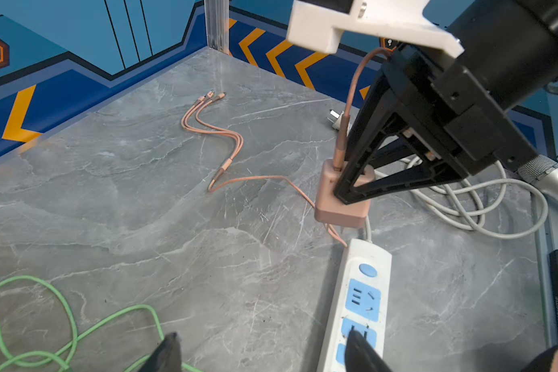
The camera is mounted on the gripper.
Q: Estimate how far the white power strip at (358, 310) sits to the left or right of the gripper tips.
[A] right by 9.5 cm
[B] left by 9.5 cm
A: A
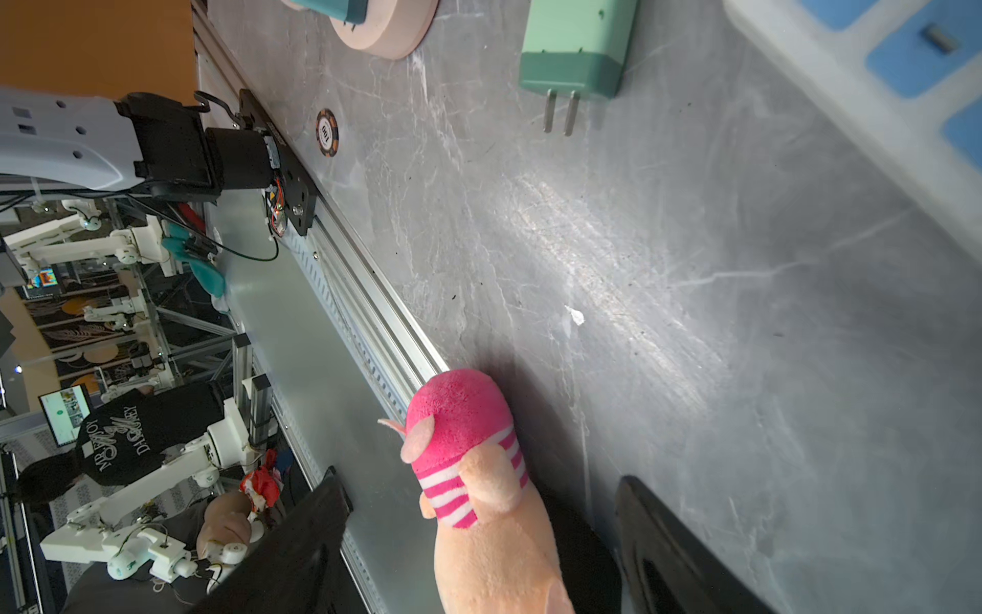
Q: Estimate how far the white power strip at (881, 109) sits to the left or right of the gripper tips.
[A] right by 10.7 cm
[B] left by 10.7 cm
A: A
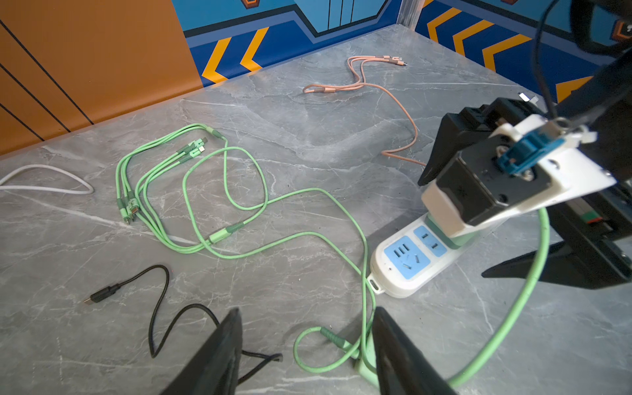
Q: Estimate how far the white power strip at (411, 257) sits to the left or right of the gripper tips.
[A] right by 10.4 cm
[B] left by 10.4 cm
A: A
